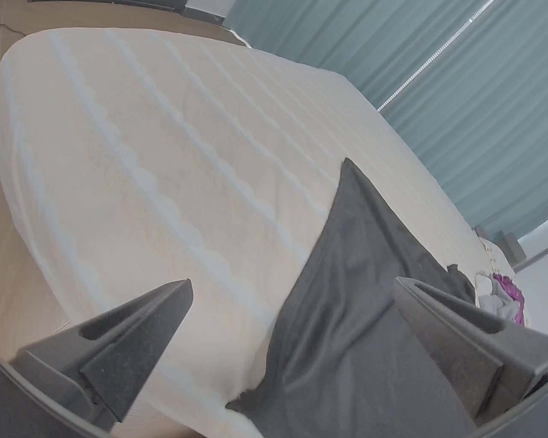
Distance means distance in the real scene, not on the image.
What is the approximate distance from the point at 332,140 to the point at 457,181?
162.5cm

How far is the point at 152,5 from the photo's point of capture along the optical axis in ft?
3.37

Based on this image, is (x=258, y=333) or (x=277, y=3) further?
(x=277, y=3)

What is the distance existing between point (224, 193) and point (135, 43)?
0.26 metres

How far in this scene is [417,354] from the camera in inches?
9.79

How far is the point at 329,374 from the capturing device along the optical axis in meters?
0.17

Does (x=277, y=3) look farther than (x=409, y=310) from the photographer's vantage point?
Yes

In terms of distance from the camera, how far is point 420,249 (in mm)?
401

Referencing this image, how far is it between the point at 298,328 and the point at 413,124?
1.71 meters

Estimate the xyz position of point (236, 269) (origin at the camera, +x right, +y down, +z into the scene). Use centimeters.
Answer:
(-3.0, 4.1, 18.1)

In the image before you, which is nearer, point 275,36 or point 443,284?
point 443,284

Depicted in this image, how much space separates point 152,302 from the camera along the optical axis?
0.08m

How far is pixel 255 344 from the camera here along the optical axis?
161mm

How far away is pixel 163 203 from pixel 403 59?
175.0 centimetres

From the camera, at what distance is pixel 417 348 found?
253 mm

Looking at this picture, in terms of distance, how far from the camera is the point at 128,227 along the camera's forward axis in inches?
5.67

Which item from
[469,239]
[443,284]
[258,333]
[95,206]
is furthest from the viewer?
[469,239]

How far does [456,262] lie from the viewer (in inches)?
21.93

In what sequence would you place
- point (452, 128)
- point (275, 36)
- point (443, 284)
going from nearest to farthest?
point (443, 284), point (452, 128), point (275, 36)

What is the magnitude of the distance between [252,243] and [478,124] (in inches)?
72.20

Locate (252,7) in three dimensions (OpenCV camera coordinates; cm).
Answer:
(-23.7, -182.7, 138.2)

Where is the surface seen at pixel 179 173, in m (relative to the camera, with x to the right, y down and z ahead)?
(-0.085, -0.039, 0.188)

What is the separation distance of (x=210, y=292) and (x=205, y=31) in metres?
1.93
